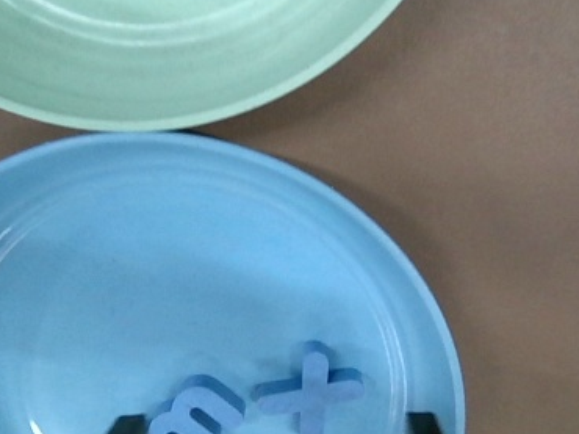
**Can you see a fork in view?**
No, there is no fork in view.

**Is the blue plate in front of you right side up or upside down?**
The blue plate is right side up.

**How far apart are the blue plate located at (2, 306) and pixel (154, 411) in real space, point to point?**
6.4 cm

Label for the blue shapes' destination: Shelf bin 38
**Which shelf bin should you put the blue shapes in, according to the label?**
Shelf bin 38

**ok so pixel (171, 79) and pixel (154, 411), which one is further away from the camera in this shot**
pixel (154, 411)

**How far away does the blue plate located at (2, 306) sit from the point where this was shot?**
21.2 cm

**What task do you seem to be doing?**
Picking or placing letter-like shapes

